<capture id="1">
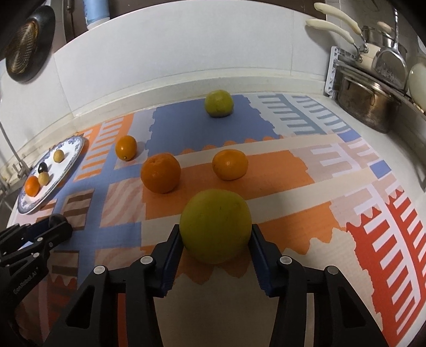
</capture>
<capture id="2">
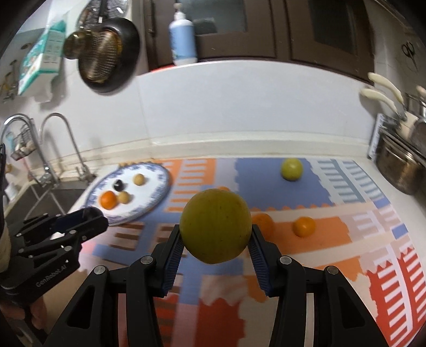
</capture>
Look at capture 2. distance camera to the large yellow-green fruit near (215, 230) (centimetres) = 8.6
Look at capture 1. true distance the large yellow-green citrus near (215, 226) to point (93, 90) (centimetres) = 41.6
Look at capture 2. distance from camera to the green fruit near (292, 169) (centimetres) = 30.9
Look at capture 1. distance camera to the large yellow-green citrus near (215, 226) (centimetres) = 8.5
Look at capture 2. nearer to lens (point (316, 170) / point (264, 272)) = point (264, 272)
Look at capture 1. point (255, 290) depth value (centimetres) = 9.4
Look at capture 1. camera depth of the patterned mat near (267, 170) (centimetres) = 17.6
